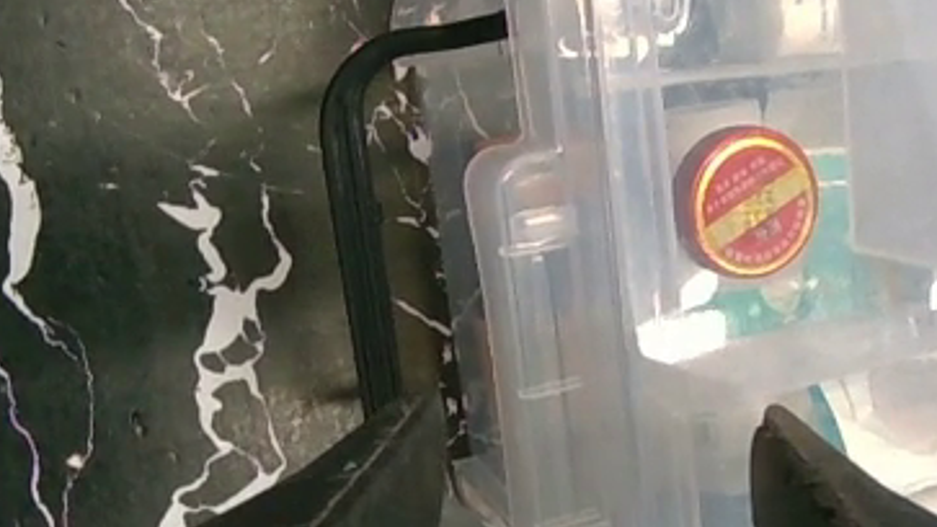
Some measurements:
Operator: What is the Euclidean distance from the gripper fingertips to the lid @ (876,45) (mm)?
Robot: 71
